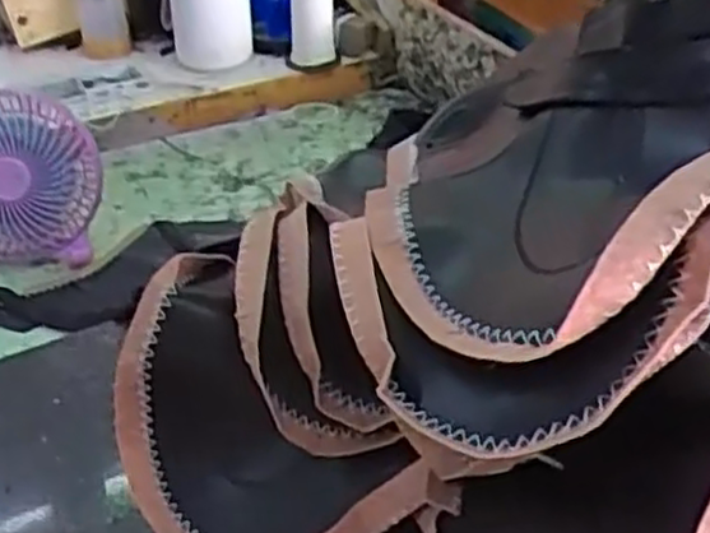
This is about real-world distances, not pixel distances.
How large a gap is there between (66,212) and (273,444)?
1.144ft

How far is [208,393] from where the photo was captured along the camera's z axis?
441 mm

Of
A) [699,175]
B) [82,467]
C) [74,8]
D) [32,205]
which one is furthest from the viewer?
[74,8]

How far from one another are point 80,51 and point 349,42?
0.266 m

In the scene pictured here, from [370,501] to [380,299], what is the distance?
9.6cm

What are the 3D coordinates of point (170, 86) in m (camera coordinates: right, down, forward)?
(-0.174, -0.170, 0.866)

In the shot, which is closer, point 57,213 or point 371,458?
point 371,458

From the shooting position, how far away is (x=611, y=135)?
38.7 cm

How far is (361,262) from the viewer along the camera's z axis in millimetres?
366

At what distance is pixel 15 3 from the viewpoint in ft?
2.787

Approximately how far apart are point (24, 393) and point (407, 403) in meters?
0.327

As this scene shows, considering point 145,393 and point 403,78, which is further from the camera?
point 403,78

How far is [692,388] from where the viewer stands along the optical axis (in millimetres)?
370

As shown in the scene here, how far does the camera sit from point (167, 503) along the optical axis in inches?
17.19

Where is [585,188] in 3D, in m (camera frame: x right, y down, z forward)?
(0.094, -0.032, 0.381)

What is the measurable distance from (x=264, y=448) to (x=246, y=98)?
514 mm

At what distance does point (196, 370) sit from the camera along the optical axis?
1.441ft

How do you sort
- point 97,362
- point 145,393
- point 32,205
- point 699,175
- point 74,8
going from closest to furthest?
point 699,175 → point 145,393 → point 97,362 → point 32,205 → point 74,8

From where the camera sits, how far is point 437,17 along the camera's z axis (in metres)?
0.857

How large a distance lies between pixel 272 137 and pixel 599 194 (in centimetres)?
51.8

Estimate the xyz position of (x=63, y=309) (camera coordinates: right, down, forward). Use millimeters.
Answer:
(-208, 30, 654)

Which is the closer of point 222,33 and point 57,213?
point 57,213

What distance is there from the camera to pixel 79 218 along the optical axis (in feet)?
2.292
